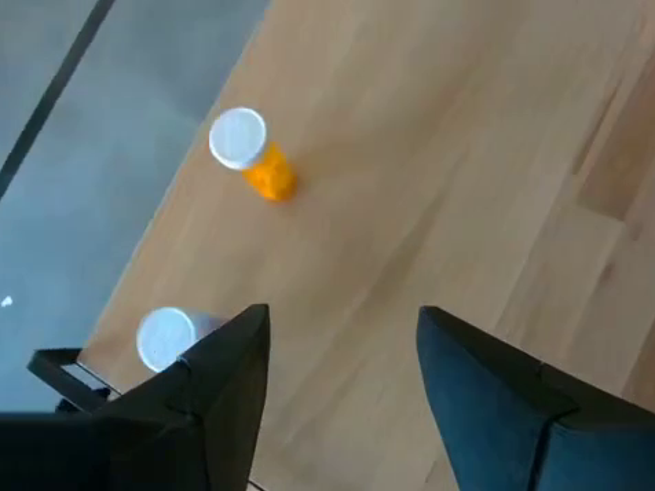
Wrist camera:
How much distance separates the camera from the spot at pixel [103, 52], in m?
About 1.335 m.
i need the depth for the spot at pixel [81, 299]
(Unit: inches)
About 46.5 in.
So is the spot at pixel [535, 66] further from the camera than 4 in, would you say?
Yes.
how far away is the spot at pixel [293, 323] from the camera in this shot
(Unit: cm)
About 23.4 cm.
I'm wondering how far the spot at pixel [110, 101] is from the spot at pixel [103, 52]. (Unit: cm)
About 17.7 cm.
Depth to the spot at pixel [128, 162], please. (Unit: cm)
About 123.2 cm.
